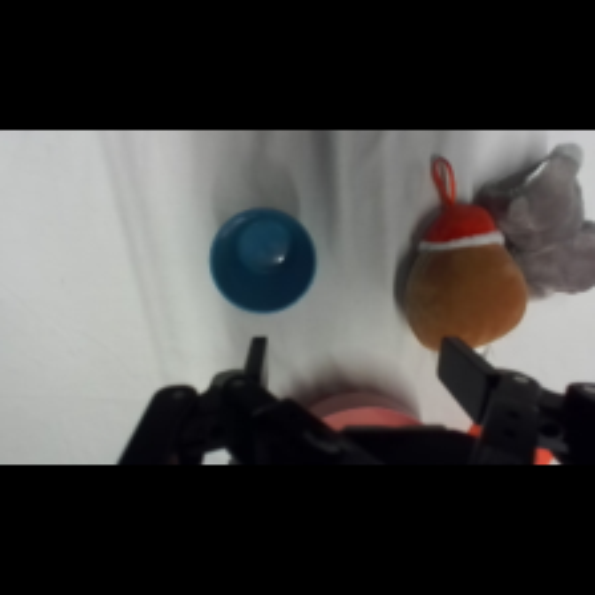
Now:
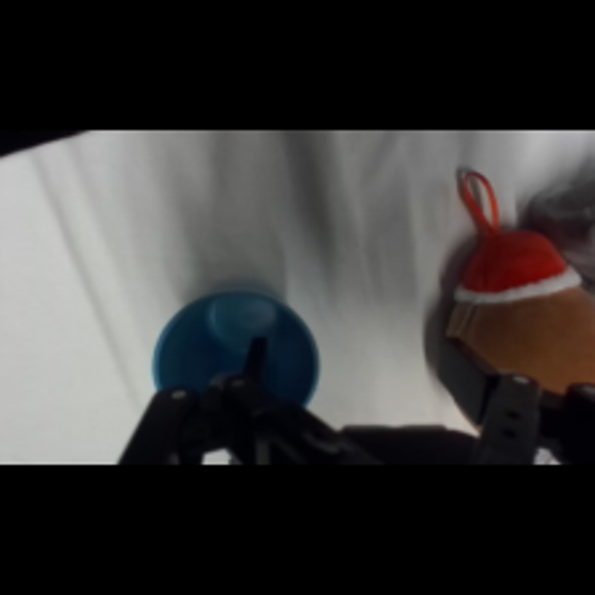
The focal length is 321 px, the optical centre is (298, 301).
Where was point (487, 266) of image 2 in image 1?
[441, 226]
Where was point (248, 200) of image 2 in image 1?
[278, 160]
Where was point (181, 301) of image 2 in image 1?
[221, 230]
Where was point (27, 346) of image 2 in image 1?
[106, 250]
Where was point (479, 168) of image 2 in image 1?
[446, 156]
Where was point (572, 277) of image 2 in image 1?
[496, 236]
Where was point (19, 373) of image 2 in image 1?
[98, 269]
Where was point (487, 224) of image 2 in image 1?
[447, 197]
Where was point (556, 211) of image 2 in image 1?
[494, 191]
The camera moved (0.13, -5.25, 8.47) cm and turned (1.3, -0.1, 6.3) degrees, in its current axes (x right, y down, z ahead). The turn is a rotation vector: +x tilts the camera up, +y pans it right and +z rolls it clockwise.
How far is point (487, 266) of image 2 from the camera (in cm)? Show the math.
In image 1: (441, 226)
Lens distortion: small
Without the rotation = (441, 226) rotated by (-1.3, 0.1, -6.3) degrees = (432, 218)
Shift in x = 432 - 487 = -55 px
Pixels from centre = 432 - 298 = 134 px
Depth = (focal length * move right - pixels from centre * move ahead) / shift = (321 * 0.13 - 134 * 8.47) / (-55) = (41.73 - 1134.98) / (-55) = -1093.25 / (-55) = 19.9 cm
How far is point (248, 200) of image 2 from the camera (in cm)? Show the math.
In image 1: (278, 160)
Lens distortion: small
Without the rotation = (278, 160) rotated by (-1.3, 0.1, -6.3) degrees = (264, 172)
Shift in y = 172 - 200 = -28 px
Pixels from centre = 172 - 301 = -129 px
Depth = (focal length * move down - pixels from centre * move ahead) / shift = (321 * (-5.25) - (-129) * 8.47) / (-28) = (-1685.25 - (-1092.63)) / (-28) = -592.62 / (-28) = 21.2 cm
